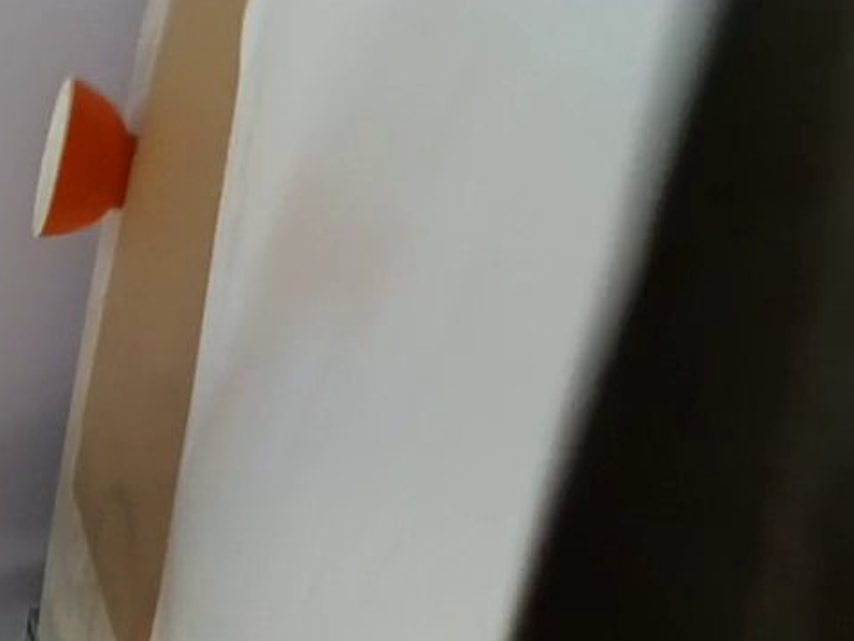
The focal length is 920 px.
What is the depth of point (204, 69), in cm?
48.7
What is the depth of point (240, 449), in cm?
32.6
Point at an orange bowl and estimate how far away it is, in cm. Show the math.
Position in the image: (87, 161)
Endpoints: (73, 231), (100, 95)
Size in the image = √((100 - 73)² + (231 - 95)²) = 139 px
Real size ≈ 9.7 cm
Distance from the camera = focal length · real size / size in the image = 920 · 9.7 / 139 = 64.2 cm
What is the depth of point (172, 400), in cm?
43.1
